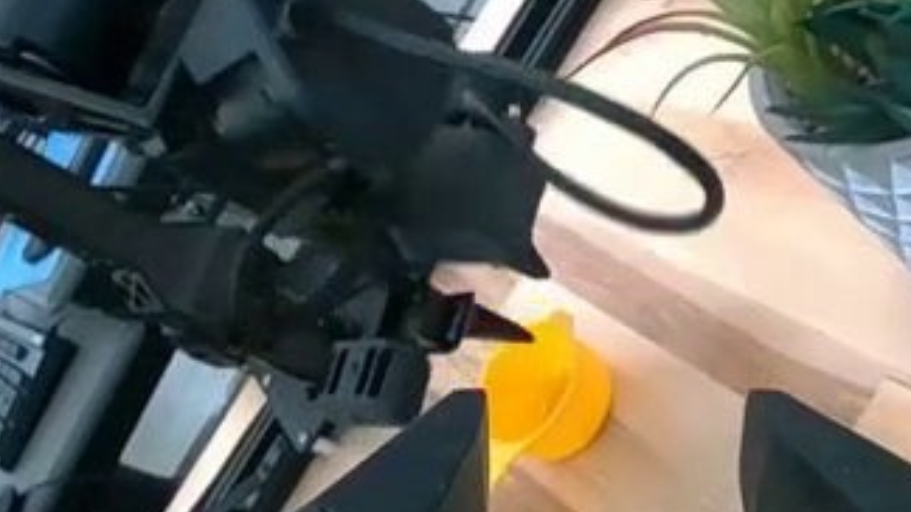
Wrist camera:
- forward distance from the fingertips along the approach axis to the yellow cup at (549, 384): 34.5 cm.
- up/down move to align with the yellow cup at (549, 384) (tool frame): Down 17.0 cm.
